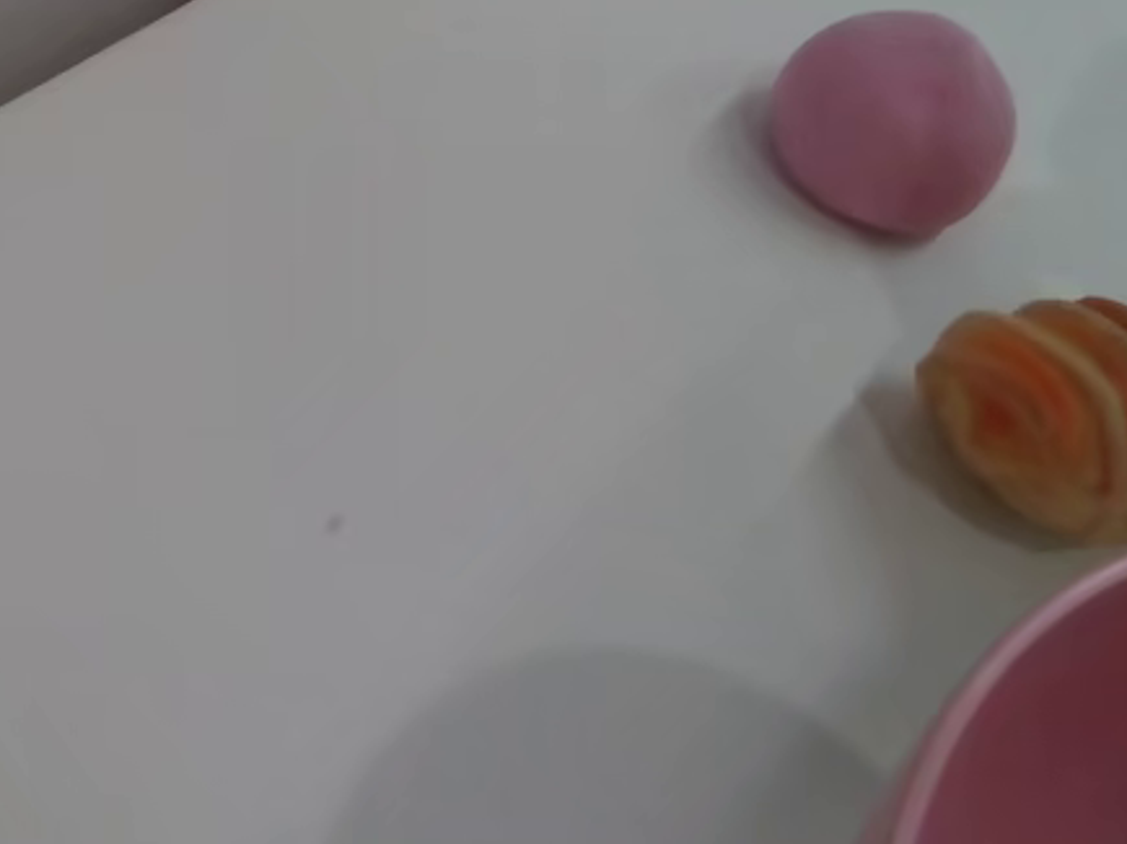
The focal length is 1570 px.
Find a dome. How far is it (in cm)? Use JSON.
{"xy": [895, 120], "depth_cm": 42.5}
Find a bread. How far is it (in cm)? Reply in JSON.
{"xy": [1102, 418], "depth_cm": 36.0}
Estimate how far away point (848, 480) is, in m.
0.391
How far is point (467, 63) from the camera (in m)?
0.451
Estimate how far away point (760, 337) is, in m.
0.413
